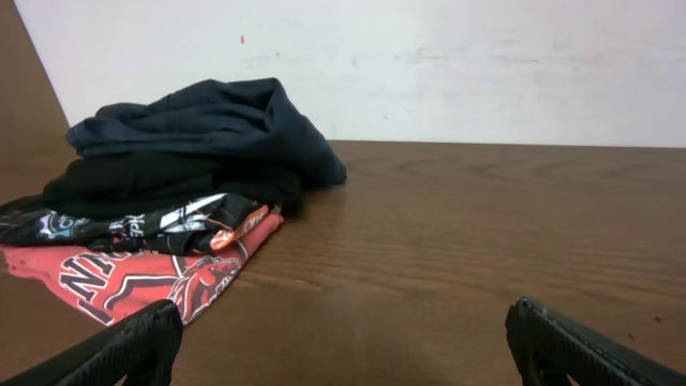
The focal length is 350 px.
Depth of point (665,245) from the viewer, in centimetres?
37.6 centimetres
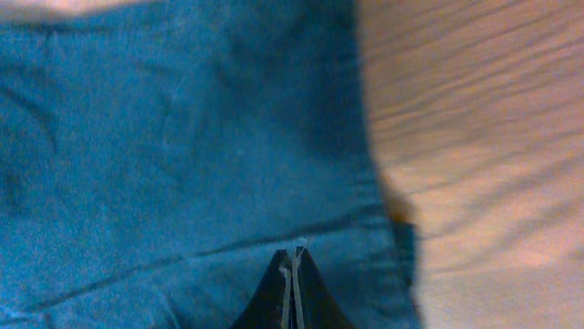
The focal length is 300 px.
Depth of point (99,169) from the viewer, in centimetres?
17.3 centimetres
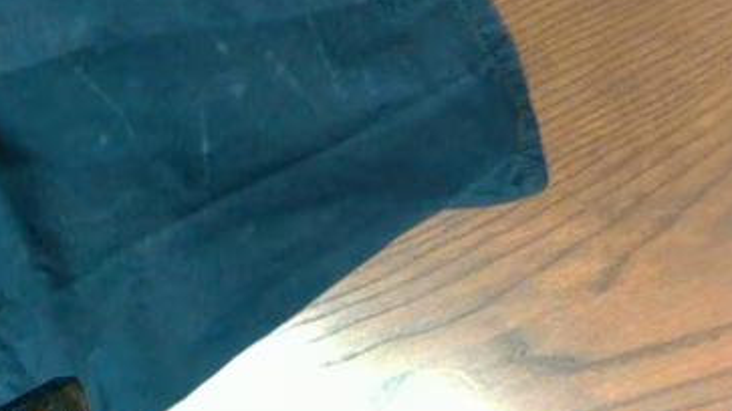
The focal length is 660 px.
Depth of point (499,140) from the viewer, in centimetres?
29.6 centimetres
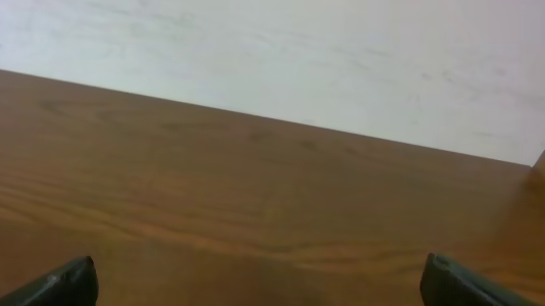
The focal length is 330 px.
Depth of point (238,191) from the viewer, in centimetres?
41.0 centimetres
